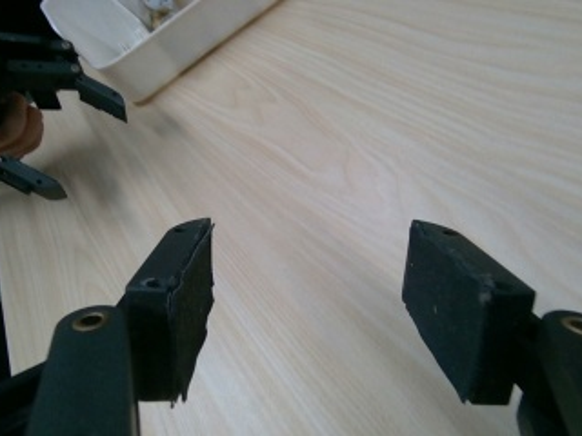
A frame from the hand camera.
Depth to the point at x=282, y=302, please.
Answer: approx. 206 mm
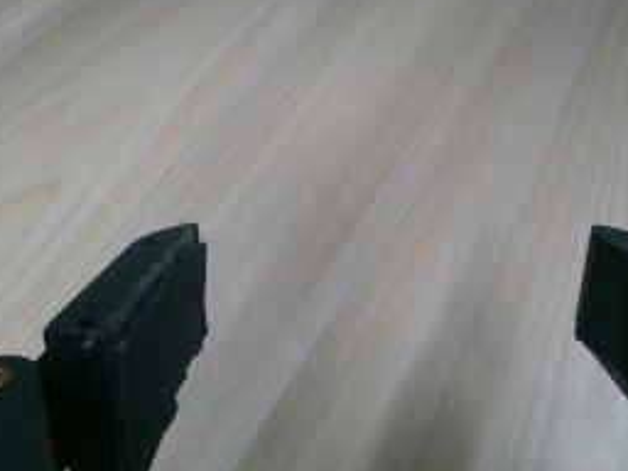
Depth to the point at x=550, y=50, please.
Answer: approx. 196 mm
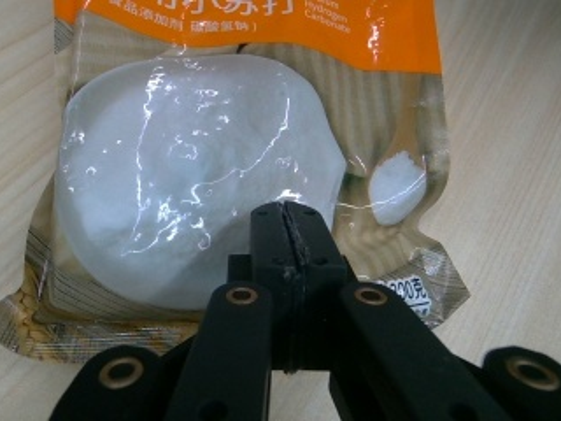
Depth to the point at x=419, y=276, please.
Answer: approx. 130 mm
